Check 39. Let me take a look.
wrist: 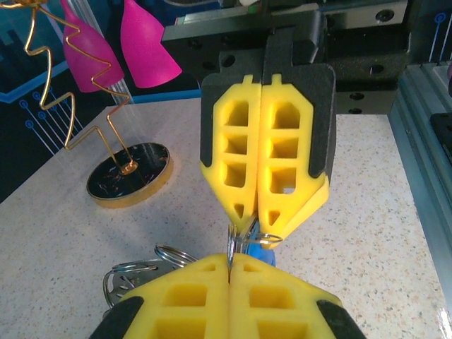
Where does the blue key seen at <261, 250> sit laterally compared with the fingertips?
Right 13 mm.

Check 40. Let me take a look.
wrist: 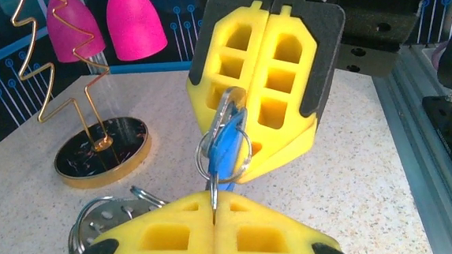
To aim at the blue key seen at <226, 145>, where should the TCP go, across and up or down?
Right 4 mm, then up 15 mm.

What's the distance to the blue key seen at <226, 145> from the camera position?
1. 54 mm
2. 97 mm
2.

